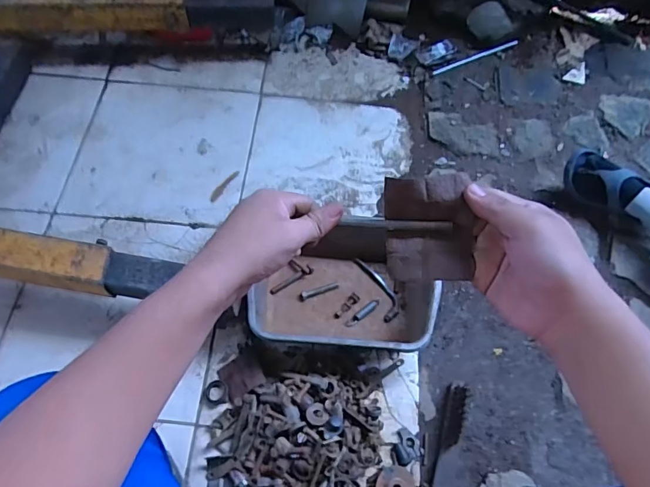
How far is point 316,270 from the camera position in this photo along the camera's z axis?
0.97 m

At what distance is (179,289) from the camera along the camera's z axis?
349 millimetres

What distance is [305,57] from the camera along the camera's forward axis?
3.992 feet

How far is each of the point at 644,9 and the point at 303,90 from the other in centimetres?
92.5

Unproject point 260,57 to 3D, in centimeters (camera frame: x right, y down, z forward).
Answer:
(-17.0, -48.9, 121.0)

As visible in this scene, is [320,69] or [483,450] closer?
[483,450]

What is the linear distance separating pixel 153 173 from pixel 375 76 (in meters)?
0.61

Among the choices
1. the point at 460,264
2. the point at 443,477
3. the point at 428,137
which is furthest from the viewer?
the point at 428,137

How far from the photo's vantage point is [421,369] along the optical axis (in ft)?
2.87

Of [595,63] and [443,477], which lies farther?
[595,63]

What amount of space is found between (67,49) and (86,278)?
2.594ft

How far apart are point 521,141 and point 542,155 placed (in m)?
0.06

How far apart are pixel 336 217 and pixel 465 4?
1.04 m

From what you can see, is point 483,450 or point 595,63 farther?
point 595,63

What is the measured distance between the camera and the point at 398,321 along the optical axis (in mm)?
919

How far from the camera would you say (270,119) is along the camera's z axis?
1.14m

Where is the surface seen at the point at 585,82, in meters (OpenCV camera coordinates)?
(0.661, -0.409, 1.173)

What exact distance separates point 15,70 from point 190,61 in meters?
0.42

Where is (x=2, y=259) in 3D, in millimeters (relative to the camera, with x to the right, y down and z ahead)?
(-548, 27, 777)

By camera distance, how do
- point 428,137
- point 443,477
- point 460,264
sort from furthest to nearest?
1. point 428,137
2. point 443,477
3. point 460,264

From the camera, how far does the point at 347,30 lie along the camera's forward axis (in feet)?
4.02

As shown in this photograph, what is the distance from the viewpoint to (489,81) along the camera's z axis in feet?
3.84

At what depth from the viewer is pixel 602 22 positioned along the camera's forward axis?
49.63 inches
